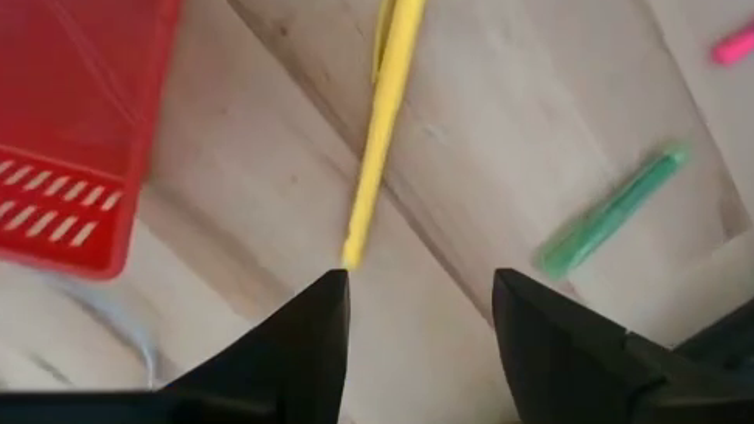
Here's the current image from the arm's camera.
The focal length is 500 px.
claw alignment to the yellow marker near column 383, row 101: 9 millimeters to the left, then 25 millimeters up.
L/R of the green marker near column 610, row 212 w.r.t. gripper: Right.
forward TCP travel left to the green marker near column 610, row 212: 131 millimeters.
